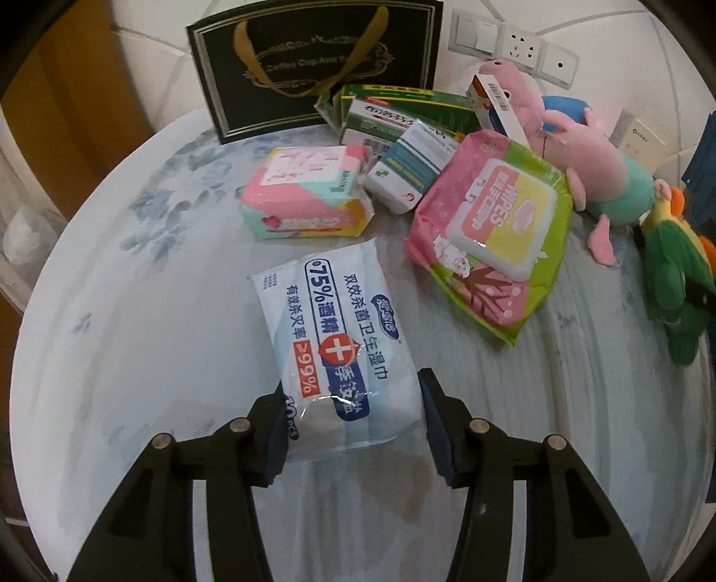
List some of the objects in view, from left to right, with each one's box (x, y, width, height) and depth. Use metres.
1. pink green wipes pack: [239, 146, 135, 93], 0.165 m
2. green yellow box: [336, 85, 145, 49], 0.228 m
3. pink green wipes pack: [405, 130, 167, 215], 0.161 m
4. white orange small box: [466, 74, 65, 75], 0.190 m

